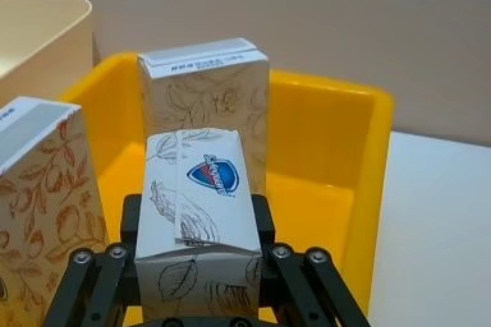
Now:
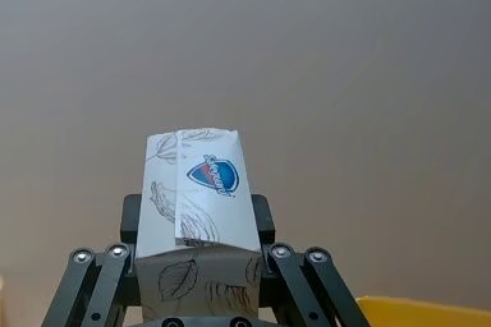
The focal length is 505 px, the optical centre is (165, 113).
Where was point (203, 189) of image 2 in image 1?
moved
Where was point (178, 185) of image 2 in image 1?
moved
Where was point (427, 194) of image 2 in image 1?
out of view
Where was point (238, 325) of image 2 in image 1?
on the gripper
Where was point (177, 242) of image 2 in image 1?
moved
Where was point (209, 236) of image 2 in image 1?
moved
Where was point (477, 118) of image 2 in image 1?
out of view
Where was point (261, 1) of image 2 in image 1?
out of view
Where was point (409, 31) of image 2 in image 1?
out of view
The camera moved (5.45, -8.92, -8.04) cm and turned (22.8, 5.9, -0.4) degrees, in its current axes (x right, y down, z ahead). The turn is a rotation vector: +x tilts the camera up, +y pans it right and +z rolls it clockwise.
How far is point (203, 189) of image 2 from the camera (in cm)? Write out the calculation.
In image 1: it moved, so can't triangulate
Depth by eye ≈ 15.5 cm
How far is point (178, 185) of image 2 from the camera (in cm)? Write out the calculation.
In image 1: it moved, so can't triangulate
Depth by eye ≈ 15.7 cm
